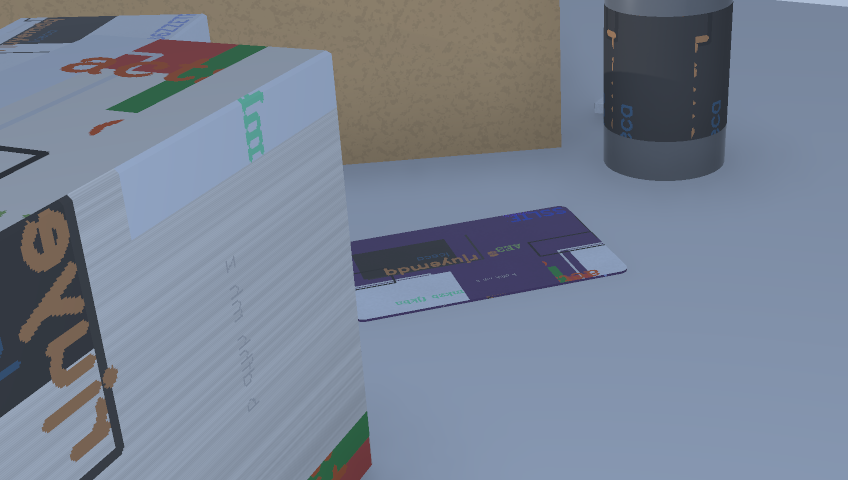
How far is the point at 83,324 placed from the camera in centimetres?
16.6

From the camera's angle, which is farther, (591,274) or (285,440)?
(591,274)

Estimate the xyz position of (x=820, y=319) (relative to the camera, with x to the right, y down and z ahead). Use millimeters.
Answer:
(110, 22, 313)

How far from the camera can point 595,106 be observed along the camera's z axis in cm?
47.1

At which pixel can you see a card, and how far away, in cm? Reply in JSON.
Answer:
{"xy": [476, 262], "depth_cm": 35.6}

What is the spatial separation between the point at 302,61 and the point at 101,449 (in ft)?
0.271

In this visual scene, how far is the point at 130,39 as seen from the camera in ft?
0.785

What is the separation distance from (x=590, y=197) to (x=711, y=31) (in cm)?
7.0

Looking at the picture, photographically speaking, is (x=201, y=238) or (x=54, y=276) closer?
(x=54, y=276)

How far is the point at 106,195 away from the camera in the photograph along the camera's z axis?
0.167 metres

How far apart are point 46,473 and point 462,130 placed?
29.6 centimetres

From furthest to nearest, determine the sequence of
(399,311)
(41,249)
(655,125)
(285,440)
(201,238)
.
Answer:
(655,125) > (399,311) > (285,440) > (201,238) > (41,249)

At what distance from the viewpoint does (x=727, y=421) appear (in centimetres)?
27.2

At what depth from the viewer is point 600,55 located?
0.557 m

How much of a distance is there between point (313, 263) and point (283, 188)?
21mm

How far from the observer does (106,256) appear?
169 mm

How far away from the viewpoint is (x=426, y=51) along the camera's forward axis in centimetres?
42.6

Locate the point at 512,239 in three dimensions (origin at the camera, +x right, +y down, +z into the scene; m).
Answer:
(0.029, 0.000, 0.370)
